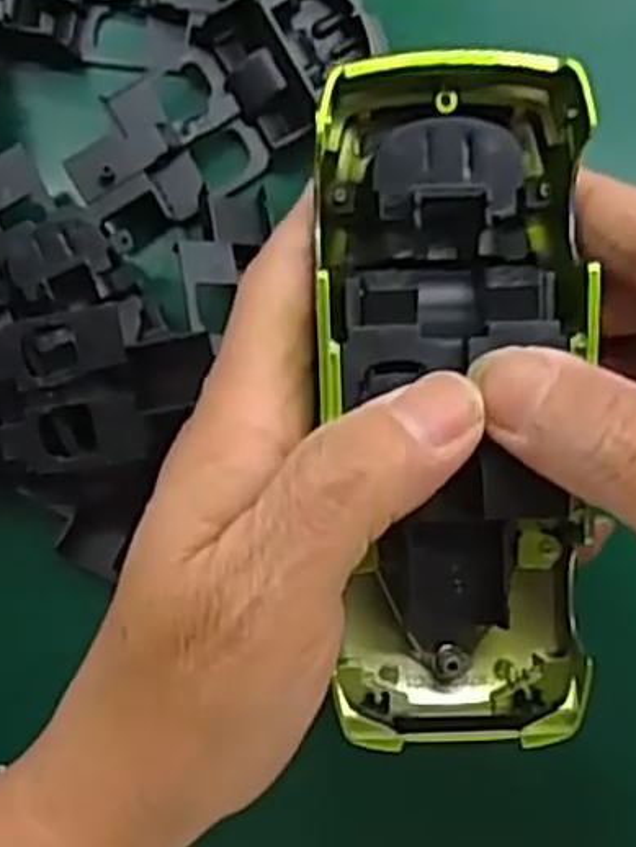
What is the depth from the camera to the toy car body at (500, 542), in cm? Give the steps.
Edges: (456, 49), (456, 742)
Physical size across the line of sight ≈ 14.0 cm
Size in the image = 742 - 49 = 693 px
Focal length ≈ 1020 px
Distance from the camera = focal length * physical size / size in the image = 1020 * 14.0 / 693 = 20.6 cm
